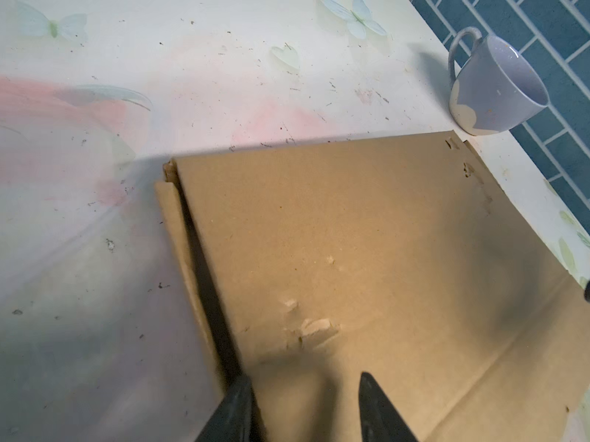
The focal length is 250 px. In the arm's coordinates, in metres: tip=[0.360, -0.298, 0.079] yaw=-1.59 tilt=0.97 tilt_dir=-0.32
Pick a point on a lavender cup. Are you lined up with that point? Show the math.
Lavender cup: at (494, 88)
Where the gripper would land if lowered vertically: (292, 384)
Offset right in the picture ≈ 0.266 m
Offset up in the picture ≈ 0.305 m
Picture right, in the arm's axes = (cos(yaw), sin(yaw)) = (cos(-1.59), sin(-1.59)) = (-0.019, -1.000)
Picture up, in the arm's axes = (-sin(yaw), cos(yaw)) = (1.000, -0.019)
Move = offset right × picture right + offset up × picture up = 0.266 × (-0.019, -1.000) + 0.305 × (1.000, -0.019) = (0.300, -0.272) m
Target = tip + move = (0.360, -0.298) + (0.300, -0.272) = (0.660, -0.570) m
Distance to move = √(0.300² + (-0.272)²) = 0.405 m
Lined up (within 0.02 m)? 0.405 ≥ 0.02, so no
